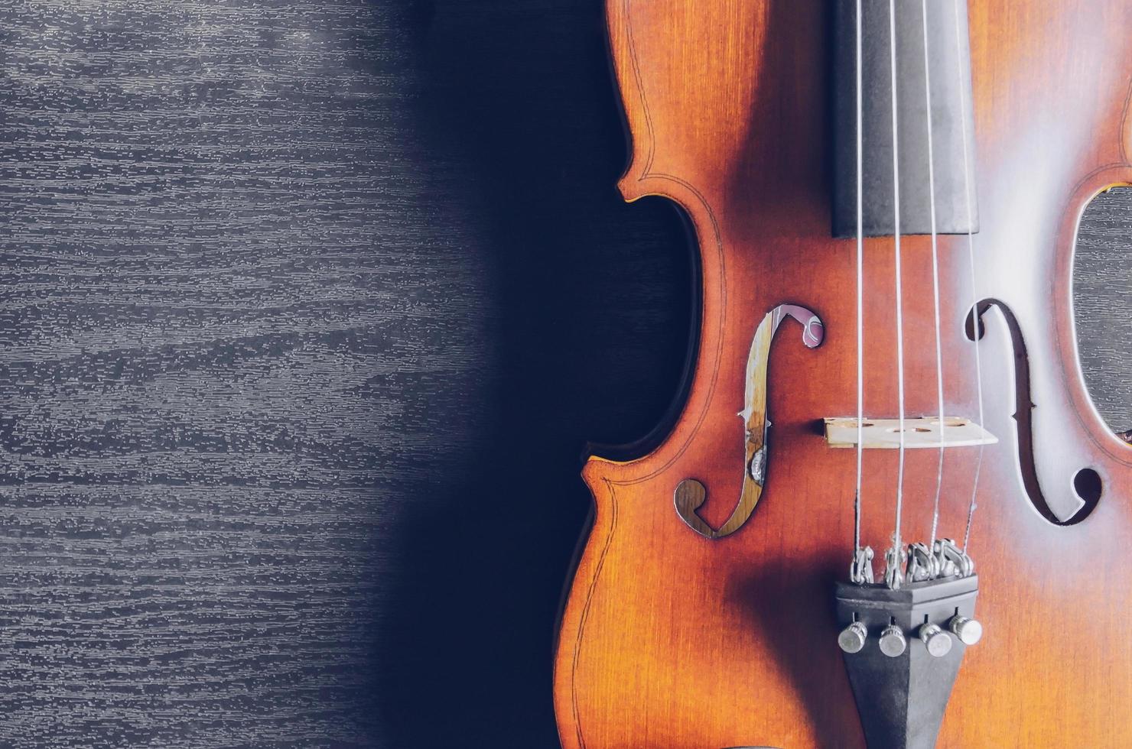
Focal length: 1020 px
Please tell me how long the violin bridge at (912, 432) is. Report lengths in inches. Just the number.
1.9

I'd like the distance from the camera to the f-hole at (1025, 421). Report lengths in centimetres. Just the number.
30.1

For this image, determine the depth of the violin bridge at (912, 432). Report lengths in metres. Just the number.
0.296

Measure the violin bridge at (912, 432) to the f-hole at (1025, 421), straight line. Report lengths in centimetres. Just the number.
3.5

